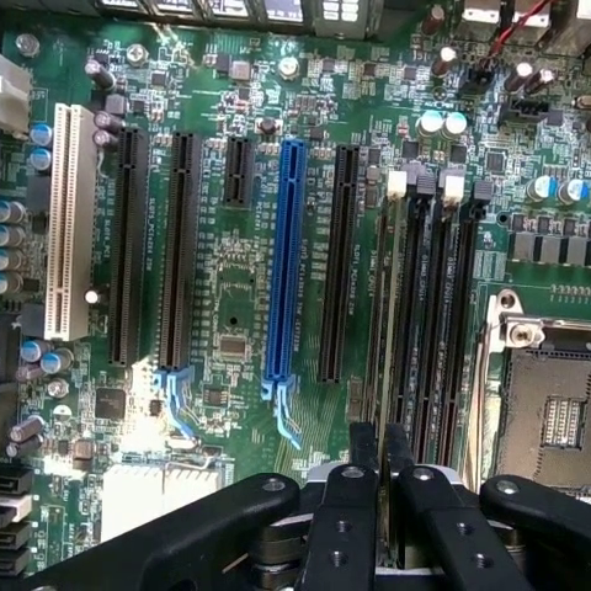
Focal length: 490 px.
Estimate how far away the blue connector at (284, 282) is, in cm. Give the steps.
Physical size ≈ 9.2 cm
Opposite edges: (277, 386), (295, 138)
Size in the image = sqrt((295 - 277)^2 + (386 - 138)^2) = 249 px
Depth = focal length * physical size / size in the image = 490 * 9.2 / 249 = 18.1 cm
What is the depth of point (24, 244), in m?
0.185
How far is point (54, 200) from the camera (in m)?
0.171
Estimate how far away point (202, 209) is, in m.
0.187
